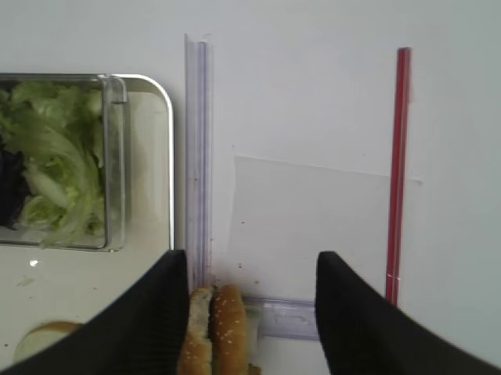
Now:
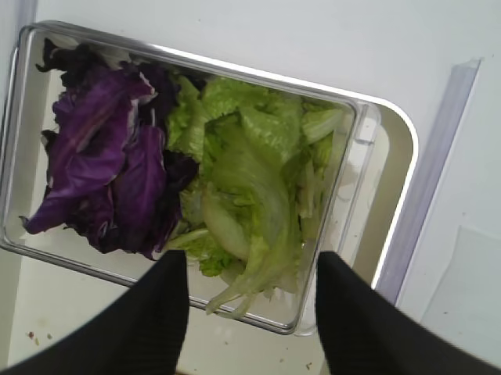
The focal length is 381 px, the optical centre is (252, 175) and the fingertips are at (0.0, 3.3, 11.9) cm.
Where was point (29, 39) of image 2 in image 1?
out of view
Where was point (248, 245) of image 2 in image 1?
[66, 196]
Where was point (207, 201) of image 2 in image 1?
[30, 171]
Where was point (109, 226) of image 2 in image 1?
out of view
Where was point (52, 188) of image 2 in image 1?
out of view
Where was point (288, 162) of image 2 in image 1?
[67, 126]
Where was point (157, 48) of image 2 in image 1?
out of view
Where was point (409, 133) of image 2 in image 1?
[162, 93]
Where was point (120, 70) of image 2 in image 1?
out of view
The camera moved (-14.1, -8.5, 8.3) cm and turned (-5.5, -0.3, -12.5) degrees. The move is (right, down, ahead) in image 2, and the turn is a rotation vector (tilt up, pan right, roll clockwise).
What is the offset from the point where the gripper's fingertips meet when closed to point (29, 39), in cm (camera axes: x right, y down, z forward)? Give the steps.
In image 1: out of view, so can't triangulate
Depth by eye ≈ 21.9 cm
Right of the camera = (x − centre x) × depth ÷ focal length = (29 − 252) × 21.9 ÷ 381 = -12.8 cm
Down from the camera = (y − centre y) × depth ÷ focal length = (39 − 175) × 21.9 ÷ 381 = -7.8 cm
Offset = (right, down, depth) − fingertips = (-12.8, -7.8, 21.9) − (0.0, 3.3, 11.9) = (-12.8, -11.1, 10.0) cm
Would closing now pinch that exact spot? no
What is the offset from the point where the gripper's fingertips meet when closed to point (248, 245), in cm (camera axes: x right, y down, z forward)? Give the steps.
In image 1: (66, 196)
Lens distortion: small
With the camera's turn undone = (66, 196) rotated by (5.5, 0.3, 12.5) degrees = (71, 119)
Parallax in x = 71 − 248 = -177 px
Pixels from centre = 71 − 252 = -181 px
Depth = (focal length × move right − pixels from centre × move ahead) ÷ parallax = (381 × (-14.1) − (-181) × 8.3) ÷ (-177) = (-5372.1 − (-1502.3)) ÷ (-177) = -3869.8 ÷ (-177) = 21.9 cm
Right of the camera = (x − centre x) × depth ÷ focal length = (248 − 252) × 21.9 ÷ 381 = -0.2 cm
Down from the camera = (y − centre y) × depth ÷ focal length = (245 − 175) × 21.9 ÷ 381 = 4.0 cm
Offset = (right, down, depth) − fingertips = (-0.2, 4.0, 21.9) − (0.0, 3.3, 11.9) = (-0.2, 0.7, 10.0) cm
Would closing now pinch that exact spot? no
